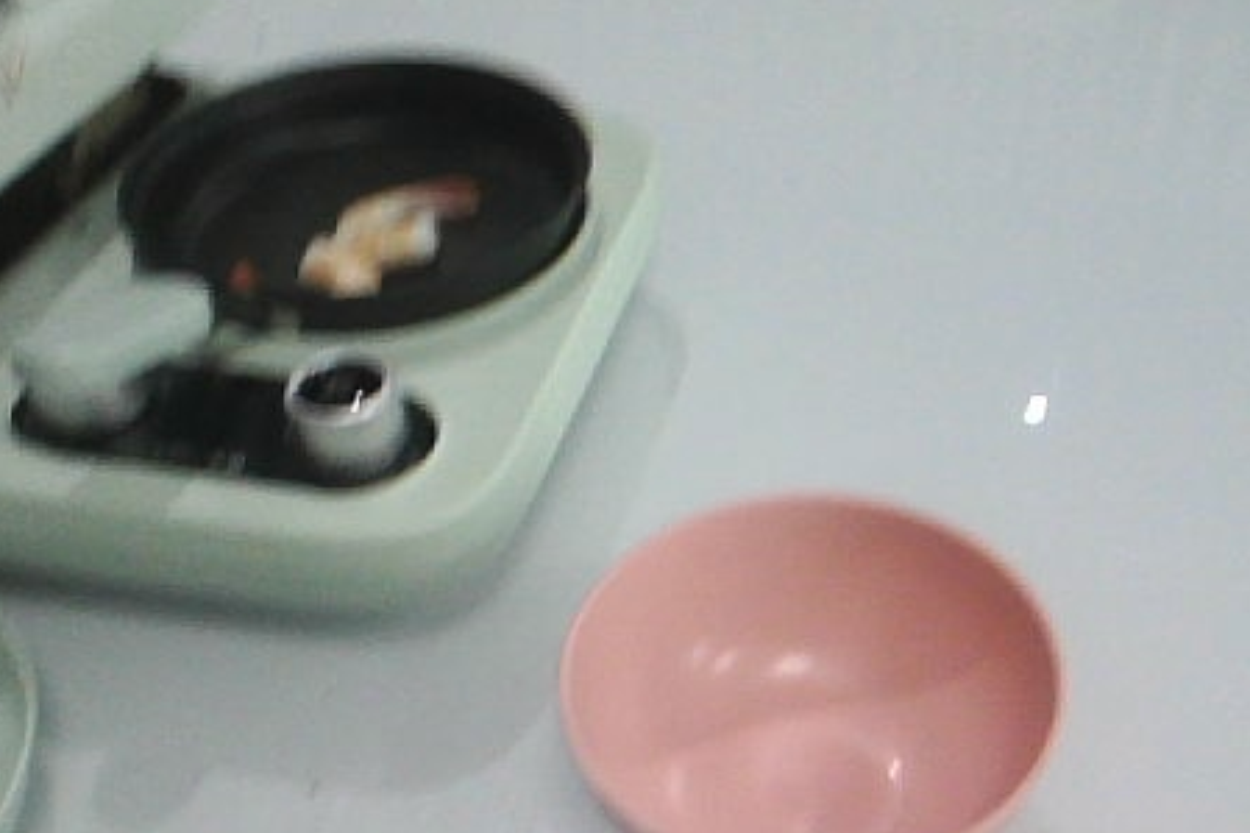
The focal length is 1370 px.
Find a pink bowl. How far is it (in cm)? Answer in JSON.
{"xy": [811, 683], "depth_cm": 41.7}
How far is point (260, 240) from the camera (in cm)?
50.2
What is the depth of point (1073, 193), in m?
0.65
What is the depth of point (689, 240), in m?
0.62
